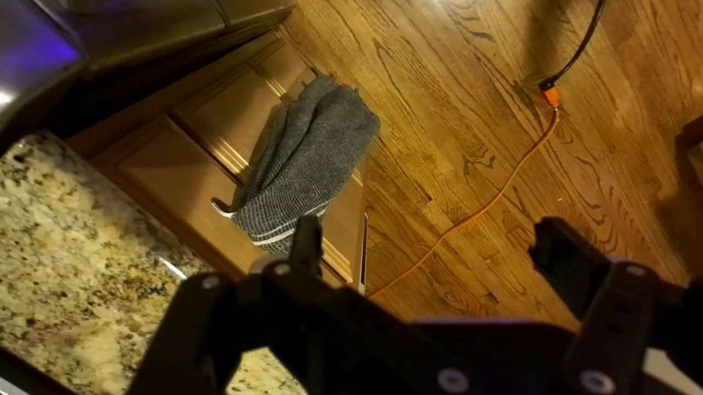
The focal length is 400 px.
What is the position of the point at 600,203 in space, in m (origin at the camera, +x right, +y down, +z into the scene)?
(0.780, 0.015, 1.274)

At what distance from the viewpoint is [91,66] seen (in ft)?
0.937

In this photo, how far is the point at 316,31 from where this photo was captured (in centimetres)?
108.5

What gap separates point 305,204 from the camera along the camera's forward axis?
0.458 m

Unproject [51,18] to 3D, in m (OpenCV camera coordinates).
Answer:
(-0.203, -0.121, 0.272)

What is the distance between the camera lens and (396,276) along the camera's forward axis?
1468 mm

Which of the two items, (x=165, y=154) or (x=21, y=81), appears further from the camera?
(x=165, y=154)

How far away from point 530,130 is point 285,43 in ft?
2.424

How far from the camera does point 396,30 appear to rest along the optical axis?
107.5 centimetres

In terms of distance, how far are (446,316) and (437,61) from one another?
3.116 ft

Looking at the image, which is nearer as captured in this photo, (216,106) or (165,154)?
(165,154)

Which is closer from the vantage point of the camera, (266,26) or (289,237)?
(289,237)

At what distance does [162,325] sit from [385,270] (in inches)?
54.84

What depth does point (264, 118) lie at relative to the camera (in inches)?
24.71

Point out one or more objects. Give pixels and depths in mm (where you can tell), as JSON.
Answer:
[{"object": "grey towel", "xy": [313, 159], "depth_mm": 526}, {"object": "orange cord", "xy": [501, 193]}]

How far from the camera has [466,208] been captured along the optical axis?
131.3 centimetres

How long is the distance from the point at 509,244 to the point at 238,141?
1.106 meters

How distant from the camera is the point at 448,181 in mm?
1272
